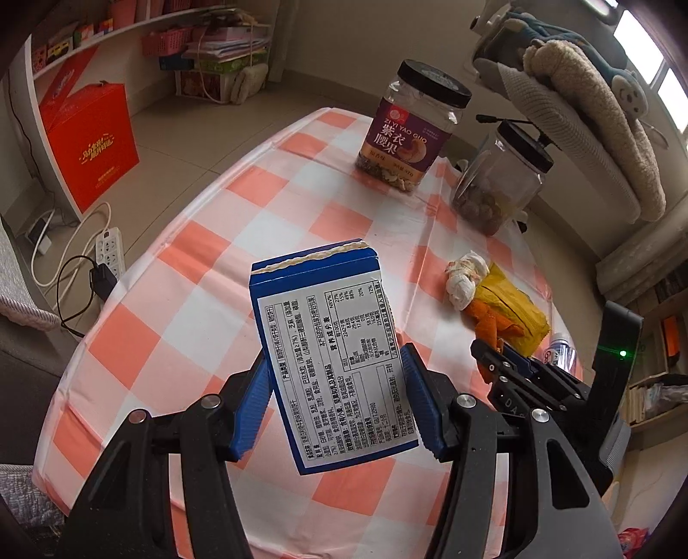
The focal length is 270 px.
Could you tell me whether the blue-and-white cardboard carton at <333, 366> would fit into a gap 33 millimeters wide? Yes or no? No.
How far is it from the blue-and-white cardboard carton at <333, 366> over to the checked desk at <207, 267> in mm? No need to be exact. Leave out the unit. 176
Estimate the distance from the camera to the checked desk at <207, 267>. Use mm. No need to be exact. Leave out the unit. 223
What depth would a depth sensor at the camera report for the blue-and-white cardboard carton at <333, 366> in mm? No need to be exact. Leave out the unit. 104
